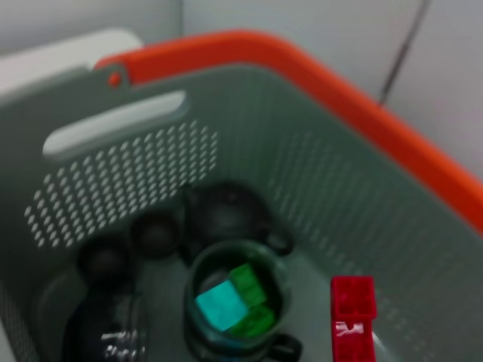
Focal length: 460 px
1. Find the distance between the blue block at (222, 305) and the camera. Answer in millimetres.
346 mm
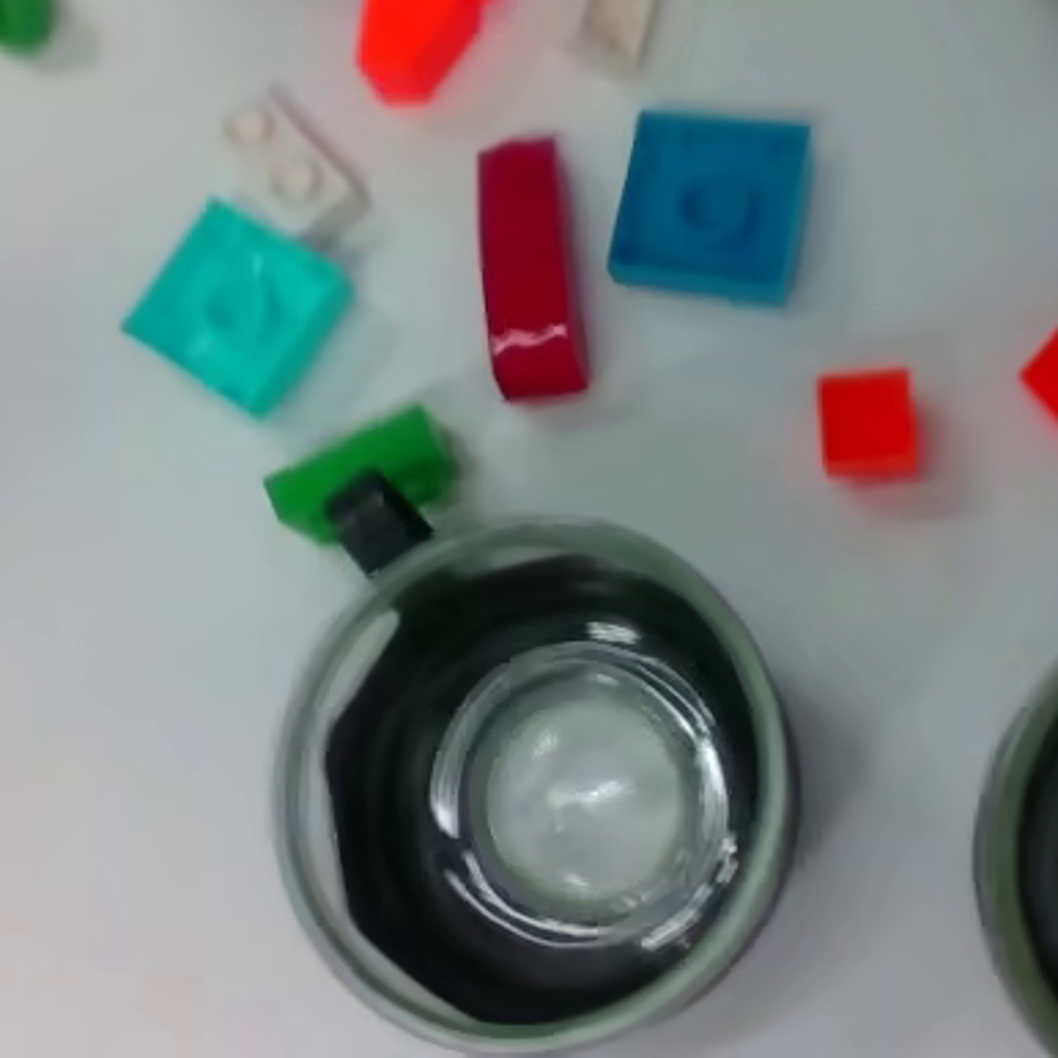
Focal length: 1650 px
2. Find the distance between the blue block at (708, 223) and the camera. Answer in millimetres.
295 mm
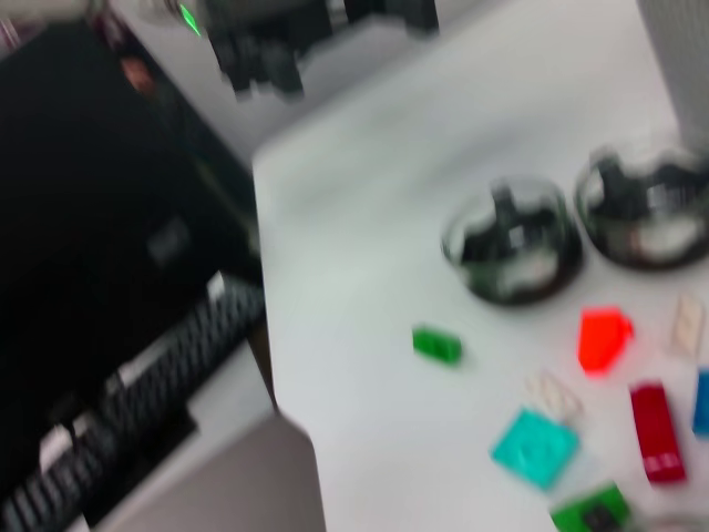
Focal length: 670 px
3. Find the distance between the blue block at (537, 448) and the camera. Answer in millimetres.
324 mm
